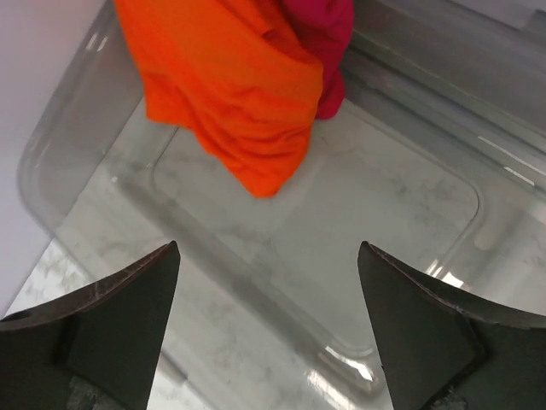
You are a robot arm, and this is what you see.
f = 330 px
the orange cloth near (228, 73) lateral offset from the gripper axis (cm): left by 3
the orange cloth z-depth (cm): 24
